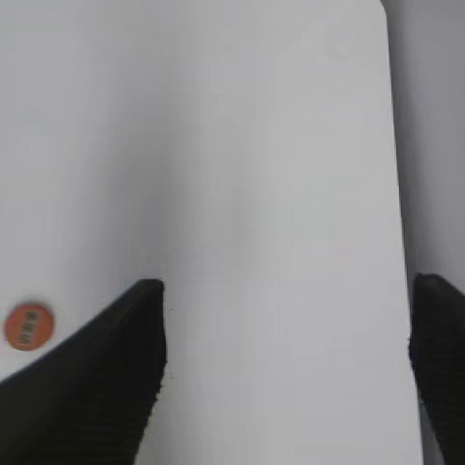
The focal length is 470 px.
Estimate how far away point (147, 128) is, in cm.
35.0
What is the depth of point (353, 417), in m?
0.379
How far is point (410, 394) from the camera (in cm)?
40.1
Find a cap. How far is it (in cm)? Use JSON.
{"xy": [28, 326], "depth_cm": 30.3}
